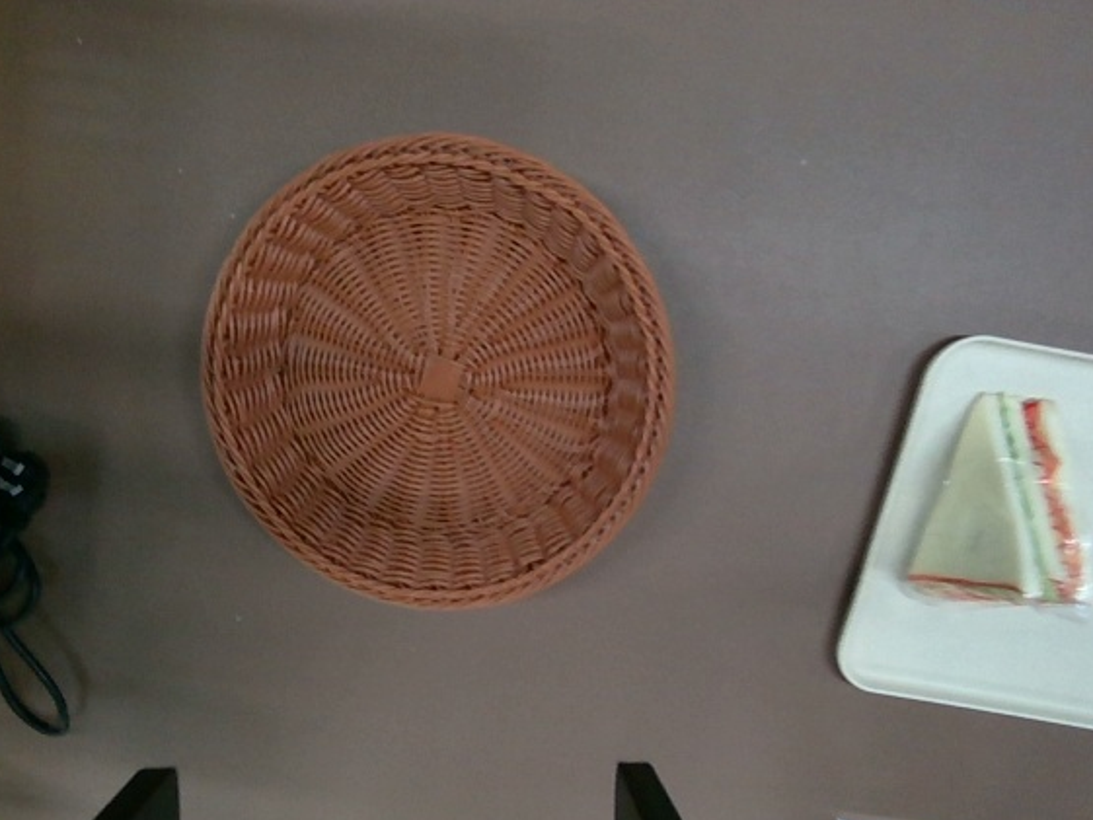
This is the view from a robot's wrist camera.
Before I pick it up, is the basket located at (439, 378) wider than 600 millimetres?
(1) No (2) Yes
1
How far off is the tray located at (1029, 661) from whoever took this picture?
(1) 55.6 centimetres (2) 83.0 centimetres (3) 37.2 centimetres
1
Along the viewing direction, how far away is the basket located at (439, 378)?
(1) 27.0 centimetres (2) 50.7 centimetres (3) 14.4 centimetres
2
